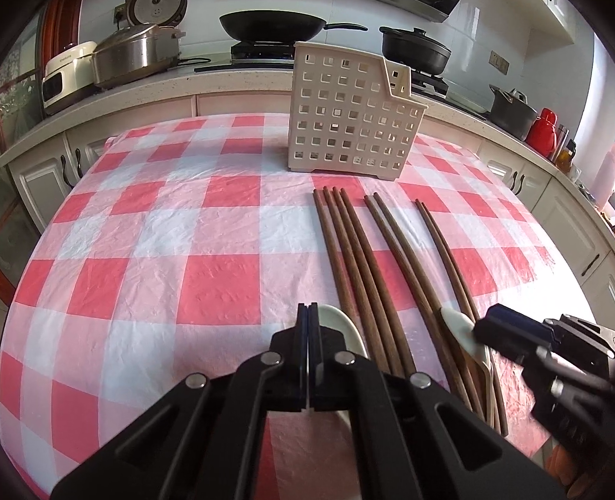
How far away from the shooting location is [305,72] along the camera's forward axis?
181 mm

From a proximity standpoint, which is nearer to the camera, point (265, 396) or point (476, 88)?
point (265, 396)

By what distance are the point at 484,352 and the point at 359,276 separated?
0.345ft

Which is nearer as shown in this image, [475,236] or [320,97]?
[320,97]

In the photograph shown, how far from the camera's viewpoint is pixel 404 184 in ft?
0.938

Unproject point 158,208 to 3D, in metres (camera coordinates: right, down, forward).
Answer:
(-0.146, -0.041, 0.203)

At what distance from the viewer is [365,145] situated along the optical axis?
246mm

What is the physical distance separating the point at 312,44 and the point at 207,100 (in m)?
0.313

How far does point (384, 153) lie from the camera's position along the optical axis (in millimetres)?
254

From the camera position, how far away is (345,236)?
0.199 m

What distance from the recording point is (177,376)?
0.111m

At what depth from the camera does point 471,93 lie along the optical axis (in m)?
0.881

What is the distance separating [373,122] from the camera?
22.3cm

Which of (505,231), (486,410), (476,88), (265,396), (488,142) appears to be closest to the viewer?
(265,396)

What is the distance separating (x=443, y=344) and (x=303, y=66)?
0.258 m

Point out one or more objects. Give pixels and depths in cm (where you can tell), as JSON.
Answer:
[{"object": "wok", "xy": [269, 24]}, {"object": "black pot", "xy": [416, 49]}, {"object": "kitchen counter", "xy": [230, 81], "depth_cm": 34.2}, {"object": "cream perforated utensil basket", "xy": [348, 120], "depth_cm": 22.2}, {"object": "red flask", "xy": [543, 129]}, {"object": "steel cooker", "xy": [133, 53]}]

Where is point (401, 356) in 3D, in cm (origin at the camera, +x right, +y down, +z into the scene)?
(5.9, 6.7, 13.4)

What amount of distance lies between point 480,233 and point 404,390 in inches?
10.36
